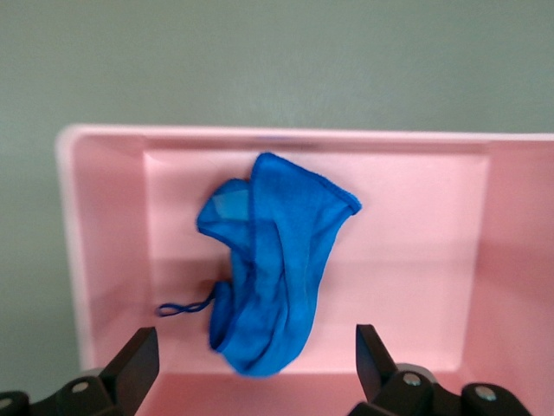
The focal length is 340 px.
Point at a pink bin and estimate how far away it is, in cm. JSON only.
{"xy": [443, 262], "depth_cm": 30.9}
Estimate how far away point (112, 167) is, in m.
0.234
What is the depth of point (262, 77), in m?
0.276
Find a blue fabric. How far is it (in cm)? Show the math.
Position in the image: (280, 220)
Opposite edges: (221, 353), (298, 166)
Apparent size = √((298 - 221)² + (353 - 166)²) = 202 px
Actual size ≈ 16.6 cm
Depth = focal length · actual size / apparent size = 340 · 16.6 / 202 = 27.9 cm
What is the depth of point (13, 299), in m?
0.309
